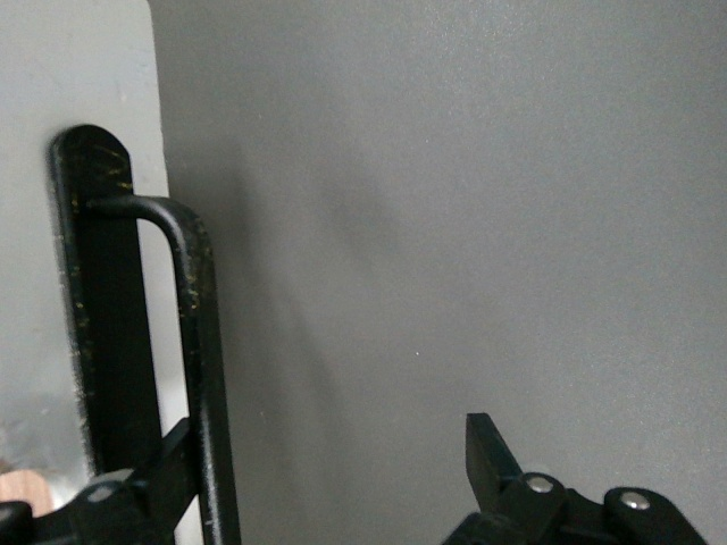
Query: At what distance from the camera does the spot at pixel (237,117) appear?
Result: 27.8 cm
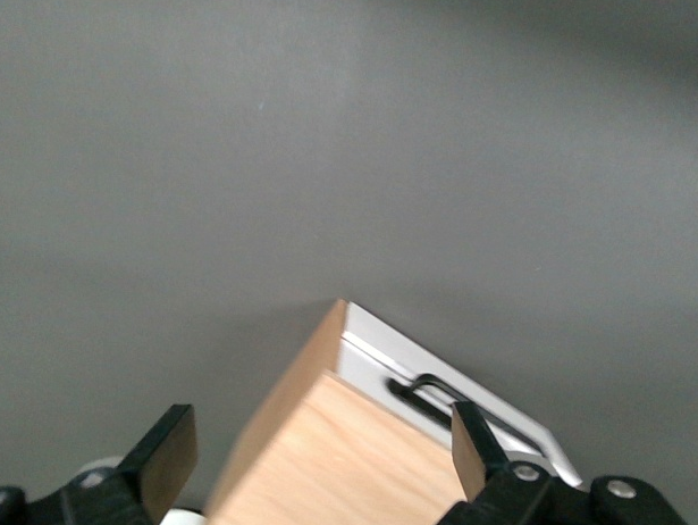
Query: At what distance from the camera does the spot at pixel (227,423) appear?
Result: 62.6 cm
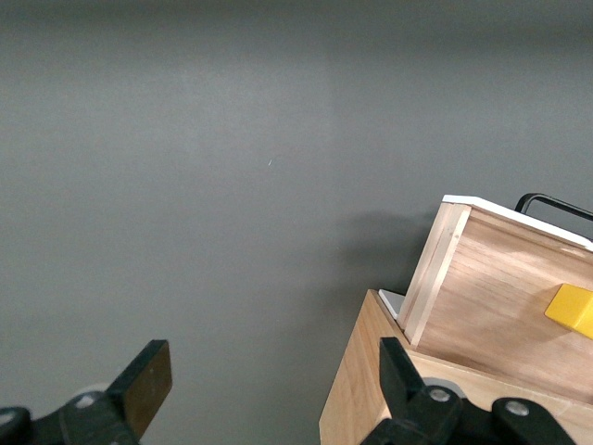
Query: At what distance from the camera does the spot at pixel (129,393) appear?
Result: 11.6 cm
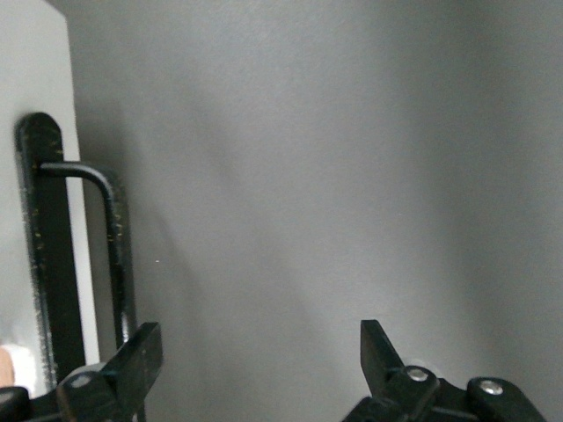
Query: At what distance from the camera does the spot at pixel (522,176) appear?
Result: 31.4 cm
